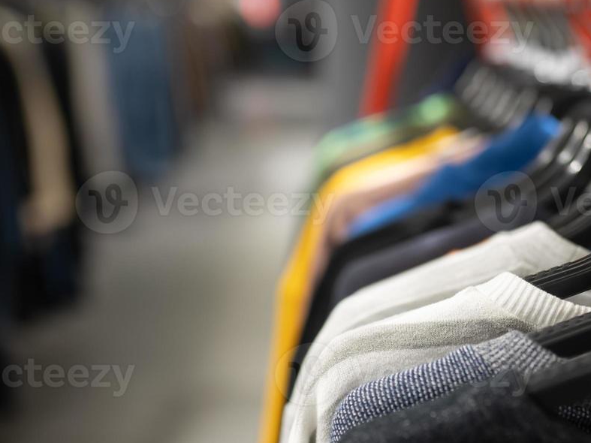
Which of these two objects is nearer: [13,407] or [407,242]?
[407,242]

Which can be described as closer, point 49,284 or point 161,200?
point 49,284

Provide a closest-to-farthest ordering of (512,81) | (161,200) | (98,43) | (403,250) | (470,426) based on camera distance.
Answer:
(470,426)
(403,250)
(512,81)
(98,43)
(161,200)

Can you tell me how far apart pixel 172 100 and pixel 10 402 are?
12.0 feet

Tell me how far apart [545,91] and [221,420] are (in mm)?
2062

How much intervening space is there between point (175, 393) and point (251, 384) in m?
0.27

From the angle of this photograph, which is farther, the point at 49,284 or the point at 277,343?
the point at 49,284

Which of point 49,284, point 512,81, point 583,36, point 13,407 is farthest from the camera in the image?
point 49,284

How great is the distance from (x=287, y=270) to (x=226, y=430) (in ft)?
5.59

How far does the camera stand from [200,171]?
6467mm

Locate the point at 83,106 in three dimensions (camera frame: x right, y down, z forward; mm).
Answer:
(-909, -497, 3915)

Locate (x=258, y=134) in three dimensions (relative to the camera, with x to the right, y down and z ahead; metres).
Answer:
(-0.32, -0.77, 7.99)

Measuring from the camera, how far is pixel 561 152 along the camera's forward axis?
90 cm

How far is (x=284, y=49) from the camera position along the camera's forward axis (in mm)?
13329

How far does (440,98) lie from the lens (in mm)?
1765

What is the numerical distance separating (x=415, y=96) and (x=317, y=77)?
9.23 meters

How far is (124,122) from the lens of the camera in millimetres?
5359

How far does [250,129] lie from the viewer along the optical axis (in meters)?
8.27

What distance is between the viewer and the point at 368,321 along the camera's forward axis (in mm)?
735

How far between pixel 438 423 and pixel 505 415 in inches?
1.5

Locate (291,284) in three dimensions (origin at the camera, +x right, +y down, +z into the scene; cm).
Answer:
(0, 8, 118)

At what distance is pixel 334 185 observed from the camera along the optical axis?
1.42 metres

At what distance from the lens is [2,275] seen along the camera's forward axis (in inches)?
110
